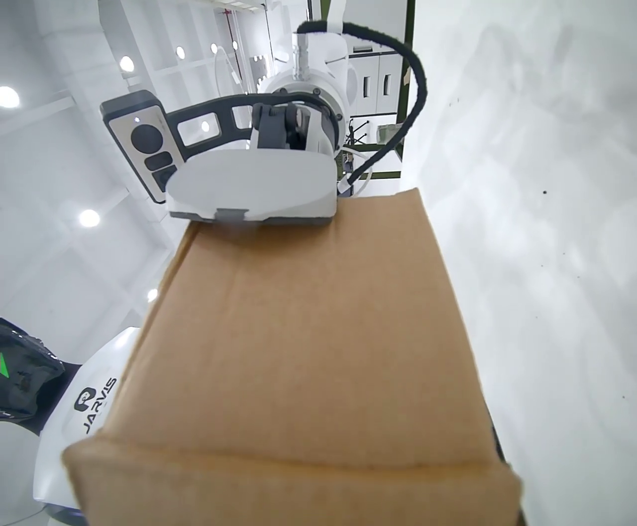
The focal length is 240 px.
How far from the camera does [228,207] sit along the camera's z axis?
0.076 m

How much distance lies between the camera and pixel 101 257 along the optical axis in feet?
12.307

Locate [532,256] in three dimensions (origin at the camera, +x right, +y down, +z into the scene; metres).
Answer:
(0.182, 0.001, 0.178)

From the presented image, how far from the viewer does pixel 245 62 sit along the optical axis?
20.402ft

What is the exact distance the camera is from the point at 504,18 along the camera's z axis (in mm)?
169

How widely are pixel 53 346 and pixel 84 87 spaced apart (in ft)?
12.821

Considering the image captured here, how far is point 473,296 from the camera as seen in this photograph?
0.900ft

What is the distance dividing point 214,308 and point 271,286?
1.7 centimetres

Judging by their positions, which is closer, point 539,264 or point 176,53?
point 539,264

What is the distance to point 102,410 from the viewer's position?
0.297m

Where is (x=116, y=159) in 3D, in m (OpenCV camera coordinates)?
(-3.310, -1.667, 3.931)

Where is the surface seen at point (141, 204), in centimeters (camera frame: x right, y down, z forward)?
(-312.4, -95.1, 433.3)

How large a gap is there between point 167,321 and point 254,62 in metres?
8.216

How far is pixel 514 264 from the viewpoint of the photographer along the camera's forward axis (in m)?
0.200

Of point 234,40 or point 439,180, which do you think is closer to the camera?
point 439,180

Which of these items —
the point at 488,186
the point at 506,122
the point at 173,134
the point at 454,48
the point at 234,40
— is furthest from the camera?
the point at 234,40

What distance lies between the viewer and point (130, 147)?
0.459 ft

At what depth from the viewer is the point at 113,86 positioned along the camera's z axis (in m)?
3.773

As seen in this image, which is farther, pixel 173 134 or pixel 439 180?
pixel 439 180

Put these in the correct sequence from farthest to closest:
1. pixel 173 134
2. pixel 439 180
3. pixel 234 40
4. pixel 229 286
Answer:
pixel 234 40
pixel 439 180
pixel 173 134
pixel 229 286

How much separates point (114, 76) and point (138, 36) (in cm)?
85.9

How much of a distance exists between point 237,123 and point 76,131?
16.913 feet

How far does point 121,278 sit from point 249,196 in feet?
16.806
